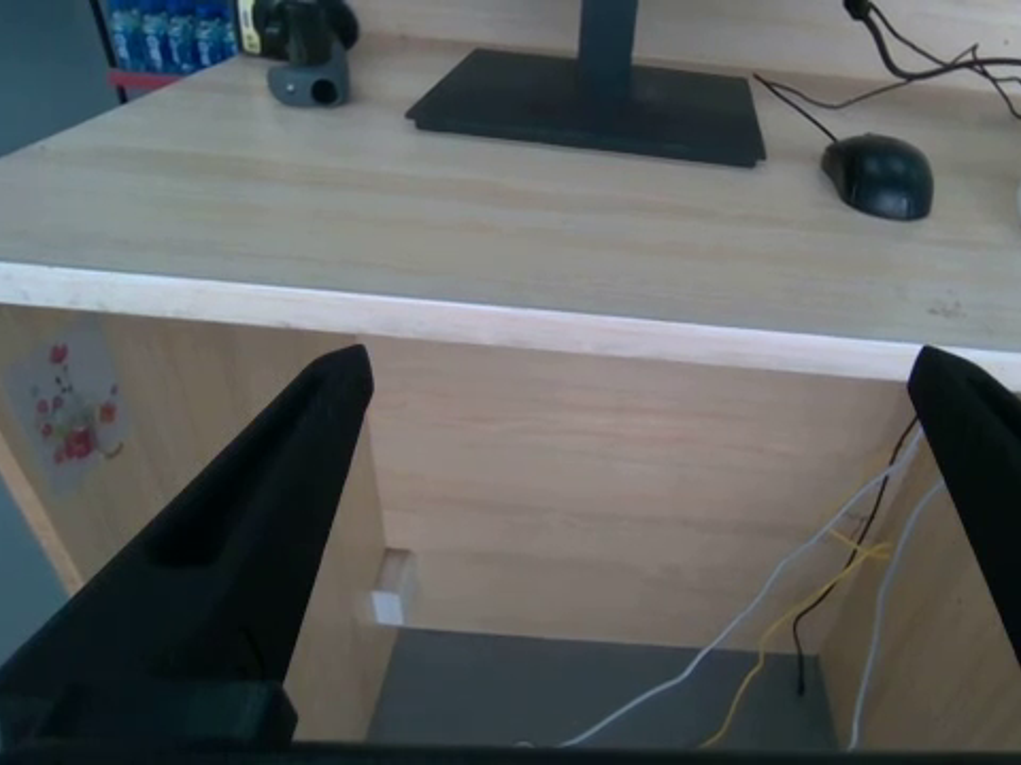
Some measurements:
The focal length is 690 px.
So how long's the mouse at (x=881, y=175)? Around 6.7 cm
How far does the mouse at (x=881, y=175) lie from the point of view of this shot? Around 36.9 cm
depth from camera for the monitor stand at (x=596, y=107) Around 45.8 cm
